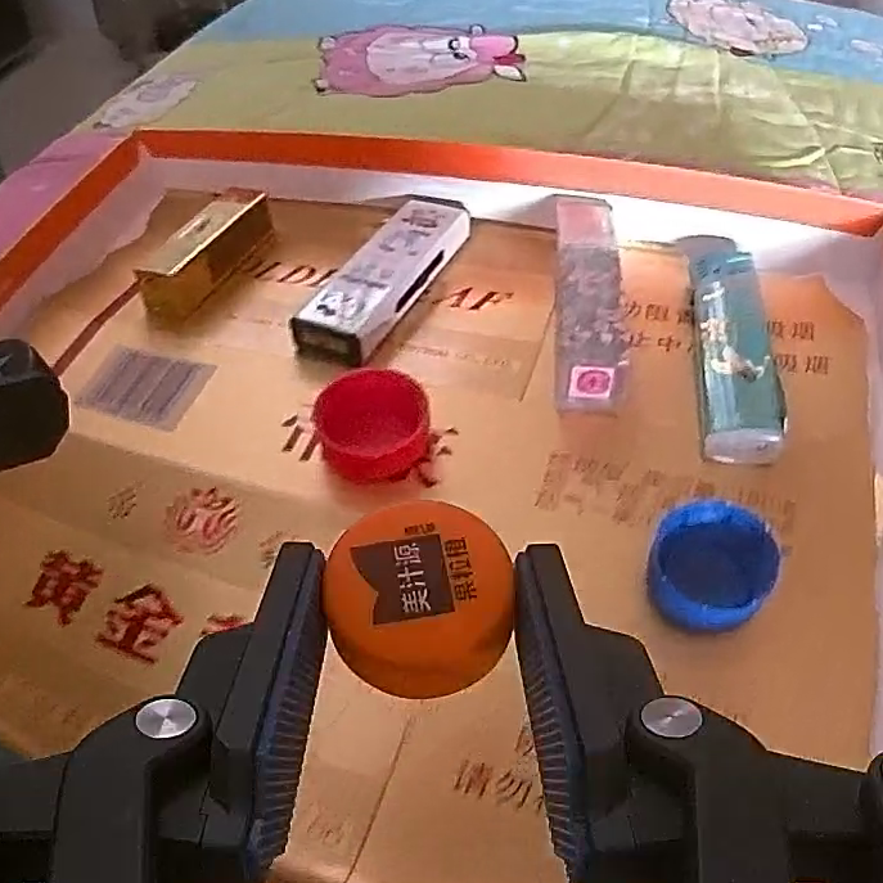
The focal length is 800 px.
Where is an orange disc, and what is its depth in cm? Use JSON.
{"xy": [415, 580], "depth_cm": 11.6}
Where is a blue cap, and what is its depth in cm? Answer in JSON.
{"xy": [715, 562], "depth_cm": 17.1}
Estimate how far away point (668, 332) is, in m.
0.237
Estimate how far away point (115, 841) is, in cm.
5.5
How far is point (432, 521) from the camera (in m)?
0.123
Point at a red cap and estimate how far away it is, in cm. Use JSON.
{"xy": [373, 423], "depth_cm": 21.2}
